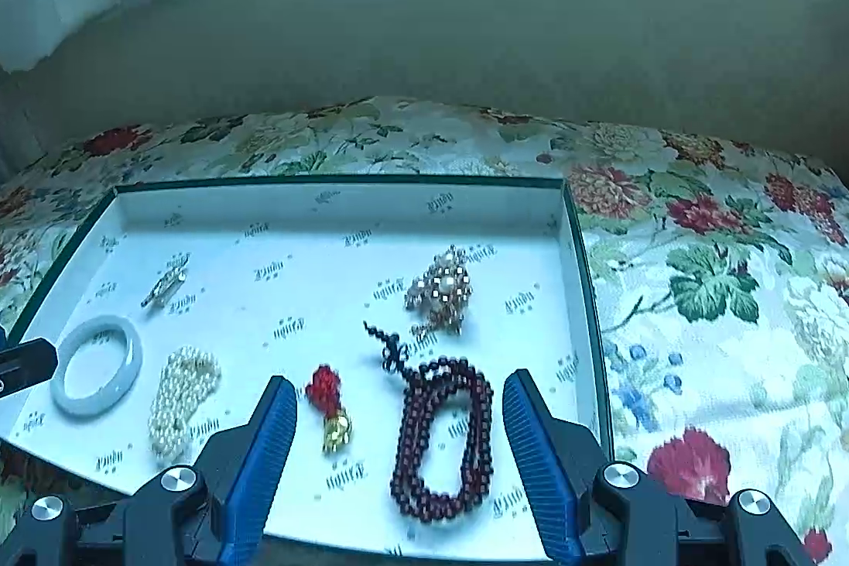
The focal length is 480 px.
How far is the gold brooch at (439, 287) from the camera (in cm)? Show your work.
True span ≈ 4.5 cm
Opposite edges: (428, 328), (451, 248)
Apparent span = √((451 − 428)² + (328 − 248)²) = 83 px
Depth = focal length × true span / apparent span = 480 × 4.5 / 83 = 26.0 cm
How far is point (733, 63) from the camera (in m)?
0.393
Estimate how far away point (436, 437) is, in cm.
20.4
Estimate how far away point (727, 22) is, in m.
0.364
